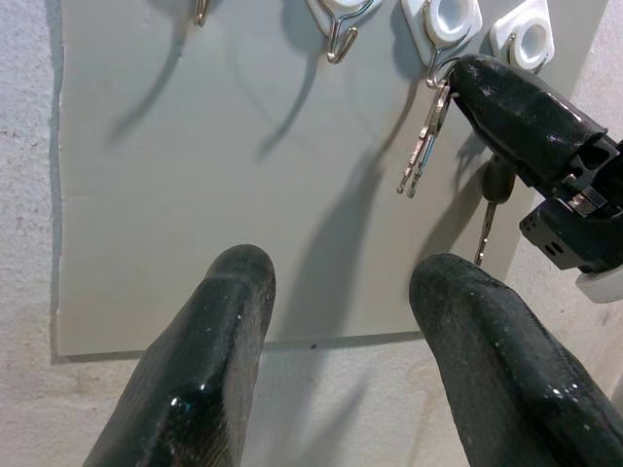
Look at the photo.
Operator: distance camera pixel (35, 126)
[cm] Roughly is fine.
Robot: Estimated at 16 cm.
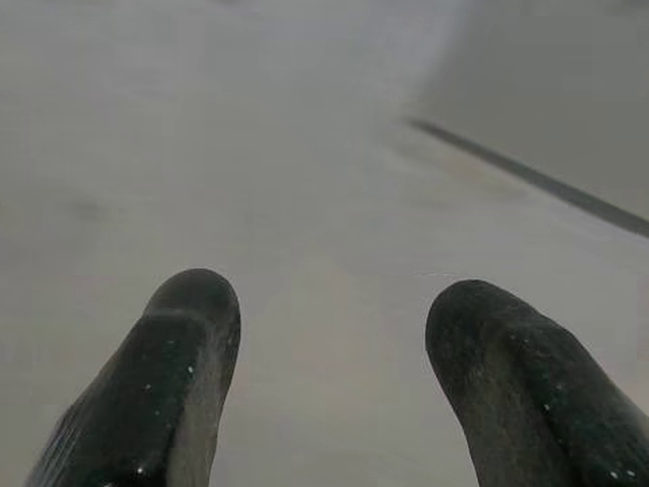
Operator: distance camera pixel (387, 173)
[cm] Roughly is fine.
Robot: Estimated at 38 cm.
